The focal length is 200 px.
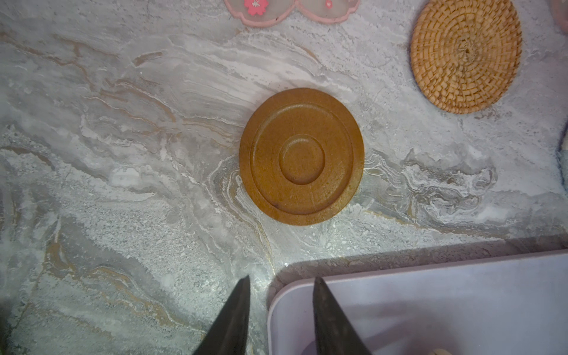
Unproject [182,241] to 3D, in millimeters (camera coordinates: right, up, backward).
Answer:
(-88, -56, -177)

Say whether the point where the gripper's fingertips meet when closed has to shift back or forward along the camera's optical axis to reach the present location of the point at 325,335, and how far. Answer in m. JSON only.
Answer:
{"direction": "back", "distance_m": 0.025}

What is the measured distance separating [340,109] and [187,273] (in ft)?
0.632

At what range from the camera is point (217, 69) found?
16.7 centimetres

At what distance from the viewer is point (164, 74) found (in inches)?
6.41

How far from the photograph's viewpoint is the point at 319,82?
176mm

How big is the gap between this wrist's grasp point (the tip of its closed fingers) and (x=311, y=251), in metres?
0.101

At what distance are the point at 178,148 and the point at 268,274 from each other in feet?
0.442

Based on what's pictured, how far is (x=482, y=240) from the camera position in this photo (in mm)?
207

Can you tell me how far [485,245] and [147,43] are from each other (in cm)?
36.6

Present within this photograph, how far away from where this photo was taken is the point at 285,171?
175mm

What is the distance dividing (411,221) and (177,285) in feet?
0.752

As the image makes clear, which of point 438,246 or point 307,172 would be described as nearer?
point 307,172

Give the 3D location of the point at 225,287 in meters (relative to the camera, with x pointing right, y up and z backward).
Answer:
(-0.052, -0.099, -0.185)

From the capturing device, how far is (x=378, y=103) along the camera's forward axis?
7.20 inches

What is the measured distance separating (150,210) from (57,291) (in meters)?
0.103

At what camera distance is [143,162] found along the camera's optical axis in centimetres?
16.8

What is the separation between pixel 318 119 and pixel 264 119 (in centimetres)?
4.7

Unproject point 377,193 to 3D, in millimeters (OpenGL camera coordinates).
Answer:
(92, -17, -192)

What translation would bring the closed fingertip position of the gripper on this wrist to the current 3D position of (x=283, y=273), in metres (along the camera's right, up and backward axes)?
(0.002, -0.038, -0.095)

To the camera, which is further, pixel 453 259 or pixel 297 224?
pixel 453 259

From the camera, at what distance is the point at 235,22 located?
16.4 cm

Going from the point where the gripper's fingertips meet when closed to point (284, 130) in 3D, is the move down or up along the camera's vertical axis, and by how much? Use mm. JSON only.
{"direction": "up", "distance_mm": 85}

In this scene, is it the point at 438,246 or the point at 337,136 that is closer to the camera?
the point at 337,136

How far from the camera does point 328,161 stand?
17.6 centimetres
